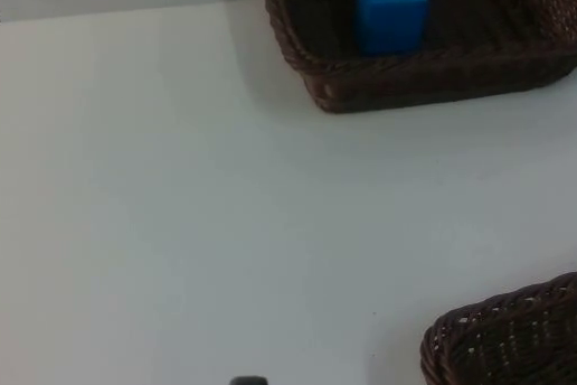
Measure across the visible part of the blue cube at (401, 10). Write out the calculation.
Real span ~ 5.7 cm
Opposite edges: (357, 10), (426, 10)
Span in the image = 426 - 357 = 69 px
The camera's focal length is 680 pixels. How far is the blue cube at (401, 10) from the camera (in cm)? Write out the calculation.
Distance from the camera = focal length * real span / span in the image = 680 * 5.7 / 69 = 56.2 cm
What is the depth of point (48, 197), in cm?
53.2
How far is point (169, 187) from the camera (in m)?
0.541
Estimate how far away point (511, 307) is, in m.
0.414
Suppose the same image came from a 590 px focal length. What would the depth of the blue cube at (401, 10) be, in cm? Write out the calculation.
Distance from the camera = focal length * real span / span in the image = 590 * 5.7 / 69 = 48.7 cm
